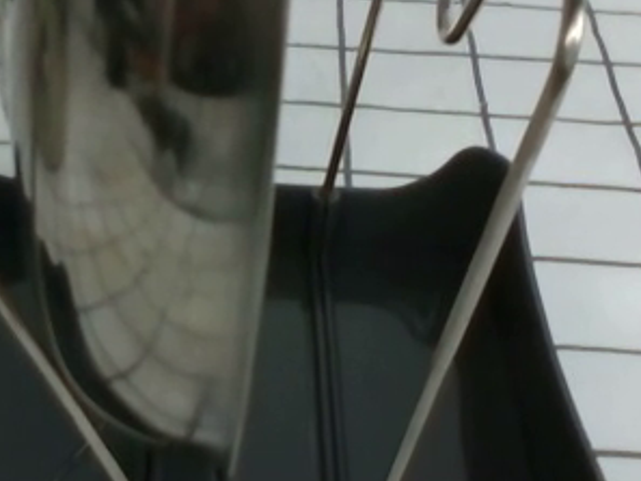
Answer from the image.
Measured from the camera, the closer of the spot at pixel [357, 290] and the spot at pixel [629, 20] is the spot at pixel [357, 290].
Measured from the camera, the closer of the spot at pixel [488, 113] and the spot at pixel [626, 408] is the spot at pixel [626, 408].
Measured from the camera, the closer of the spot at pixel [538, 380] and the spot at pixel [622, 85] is the spot at pixel [538, 380].
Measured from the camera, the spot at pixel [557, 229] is 44cm away.
